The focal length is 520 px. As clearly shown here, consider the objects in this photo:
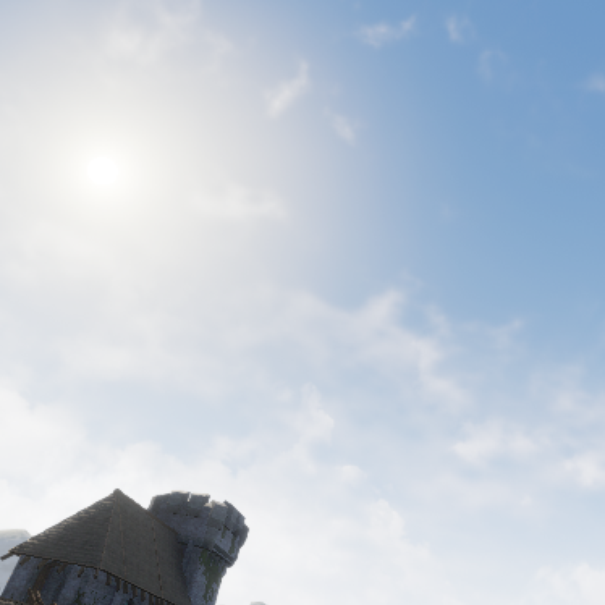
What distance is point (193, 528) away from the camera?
5150cm

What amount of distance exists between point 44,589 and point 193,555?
1373 cm

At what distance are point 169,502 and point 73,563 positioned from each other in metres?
16.6

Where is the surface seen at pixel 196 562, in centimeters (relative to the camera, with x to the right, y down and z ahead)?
(-913, 2264, 5006)

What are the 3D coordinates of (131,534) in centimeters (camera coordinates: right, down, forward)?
(-1260, 1707, 4242)

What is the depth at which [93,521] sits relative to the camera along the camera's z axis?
39982mm

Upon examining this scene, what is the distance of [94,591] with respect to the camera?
3661 centimetres

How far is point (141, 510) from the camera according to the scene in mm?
45887

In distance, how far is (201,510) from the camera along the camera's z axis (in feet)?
171

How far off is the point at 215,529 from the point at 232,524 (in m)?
2.63

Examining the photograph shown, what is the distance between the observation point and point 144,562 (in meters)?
42.8

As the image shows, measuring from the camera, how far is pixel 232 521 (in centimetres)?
5326

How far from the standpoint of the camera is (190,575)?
49.6 m

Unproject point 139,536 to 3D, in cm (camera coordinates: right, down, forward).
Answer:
(-1236, 1772, 4368)

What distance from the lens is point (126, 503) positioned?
43678mm
